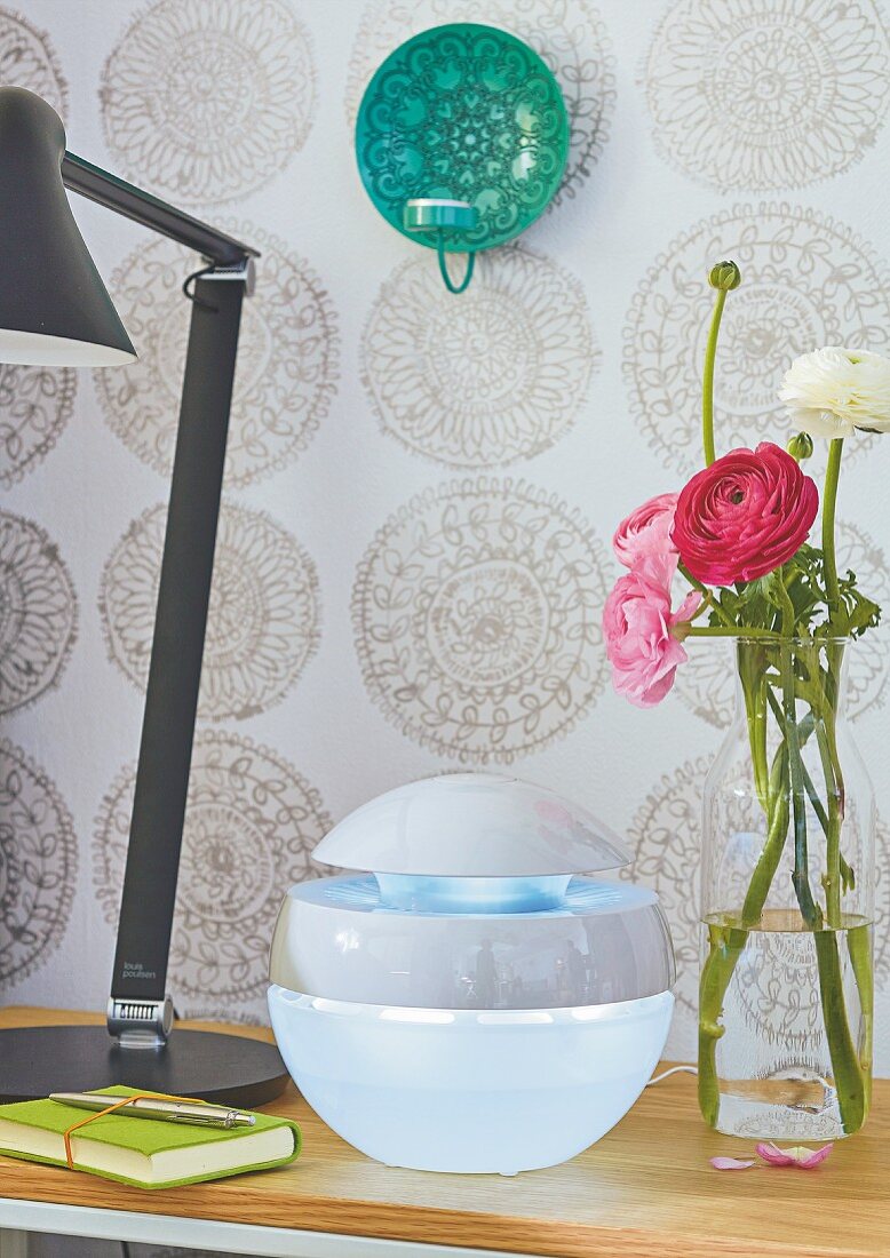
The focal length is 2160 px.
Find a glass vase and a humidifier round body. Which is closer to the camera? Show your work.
Glass vase: pixel (786, 902), depth ≈ 119.7 cm
Humidifier round body: pixel (473, 978), depth ≈ 108.1 cm
Comparison: 108.1 < 119.7
Closer: humidifier round body
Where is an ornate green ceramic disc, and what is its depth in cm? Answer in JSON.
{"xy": [463, 130], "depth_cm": 141.0}
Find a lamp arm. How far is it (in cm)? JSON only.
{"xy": [175, 599], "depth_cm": 136.0}
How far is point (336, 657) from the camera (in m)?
1.462
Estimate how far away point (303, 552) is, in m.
1.474
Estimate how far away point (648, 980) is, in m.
1.121
